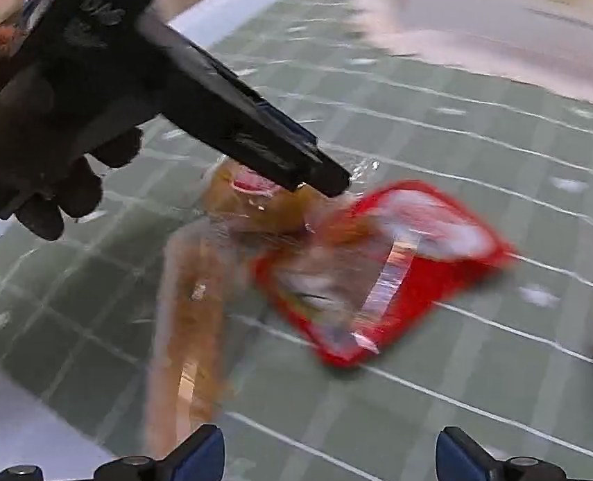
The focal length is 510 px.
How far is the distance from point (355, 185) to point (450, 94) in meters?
0.14

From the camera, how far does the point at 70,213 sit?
24.7cm

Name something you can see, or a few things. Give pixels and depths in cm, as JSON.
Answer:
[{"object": "bun", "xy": [247, 193], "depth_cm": 29.4}]

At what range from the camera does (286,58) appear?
0.47 meters

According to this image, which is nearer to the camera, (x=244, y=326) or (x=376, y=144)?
(x=244, y=326)

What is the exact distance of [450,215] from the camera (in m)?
0.28

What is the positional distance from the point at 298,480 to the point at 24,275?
239mm

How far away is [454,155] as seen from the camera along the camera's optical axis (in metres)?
0.35

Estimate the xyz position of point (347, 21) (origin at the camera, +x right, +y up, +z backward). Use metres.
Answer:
(0.050, 0.233, -0.512)

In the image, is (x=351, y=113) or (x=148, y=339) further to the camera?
(x=351, y=113)

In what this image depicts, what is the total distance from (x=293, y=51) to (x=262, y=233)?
9.97 inches

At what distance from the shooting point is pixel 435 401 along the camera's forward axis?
23.0cm

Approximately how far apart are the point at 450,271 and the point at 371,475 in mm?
115

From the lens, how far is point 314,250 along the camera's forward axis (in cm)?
28.6

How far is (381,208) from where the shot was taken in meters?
0.29

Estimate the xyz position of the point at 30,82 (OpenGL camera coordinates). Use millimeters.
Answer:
(-110, 69, -188)

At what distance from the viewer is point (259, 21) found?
54.4 cm
